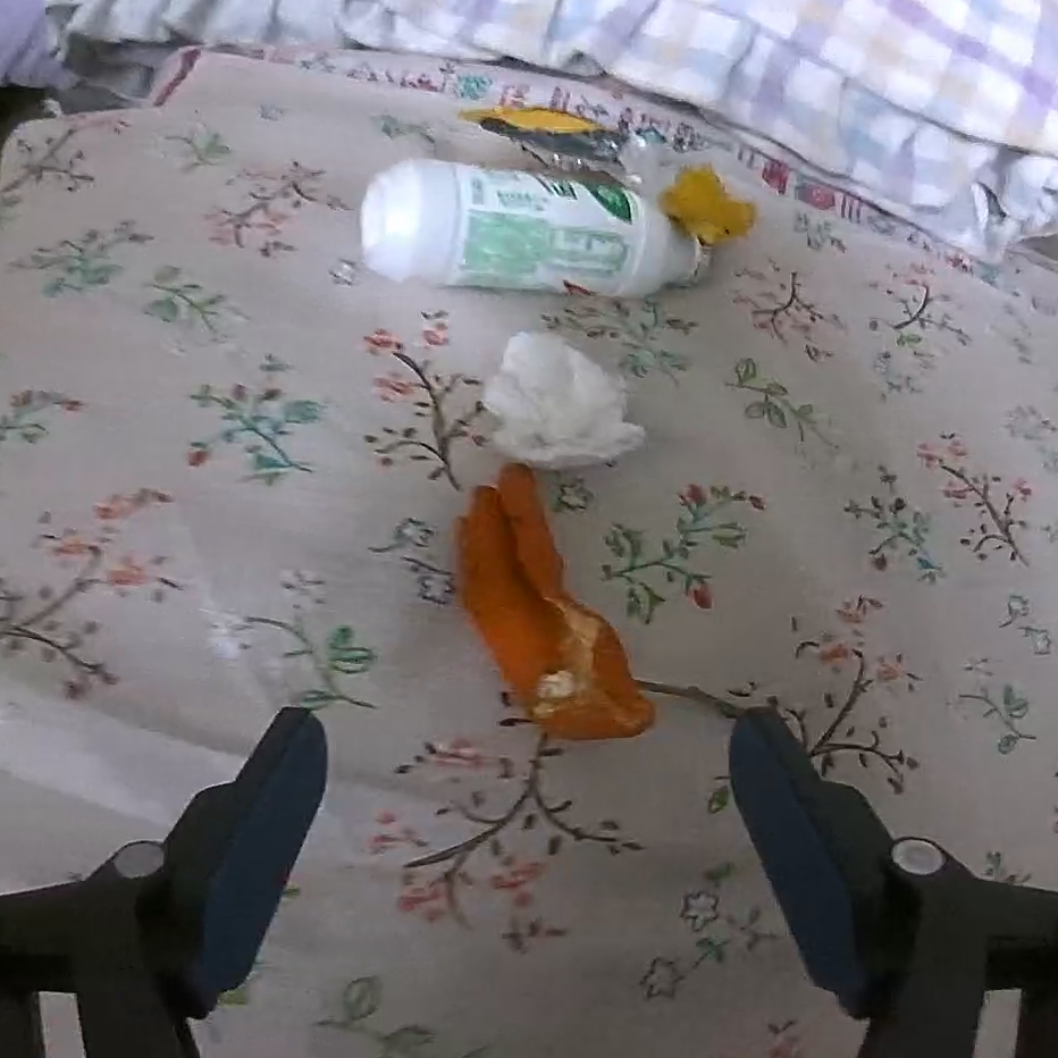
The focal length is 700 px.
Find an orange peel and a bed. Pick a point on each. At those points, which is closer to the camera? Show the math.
Orange peel: pixel (544, 603), depth ≈ 15.3 cm
Bed: pixel (952, 410), depth ≈ 25.2 cm
Depths: 15.3 < 25.2
Answer: orange peel
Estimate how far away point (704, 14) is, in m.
0.251
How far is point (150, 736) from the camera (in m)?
0.132
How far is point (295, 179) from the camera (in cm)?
23.3
